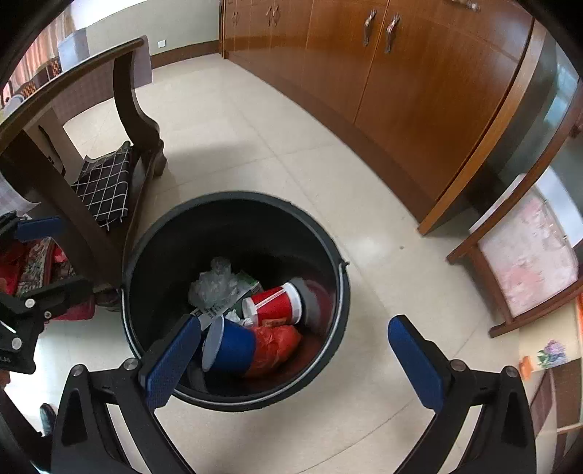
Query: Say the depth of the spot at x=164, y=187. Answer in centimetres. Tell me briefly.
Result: 57 centimeters from the camera.
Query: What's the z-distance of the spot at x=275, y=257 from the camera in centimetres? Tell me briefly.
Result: About 34 centimeters from the camera.
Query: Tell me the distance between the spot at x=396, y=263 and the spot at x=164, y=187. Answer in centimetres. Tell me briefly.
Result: Somewhere around 69 centimeters.
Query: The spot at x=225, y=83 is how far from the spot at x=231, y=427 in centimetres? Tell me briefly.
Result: I get 157 centimeters.
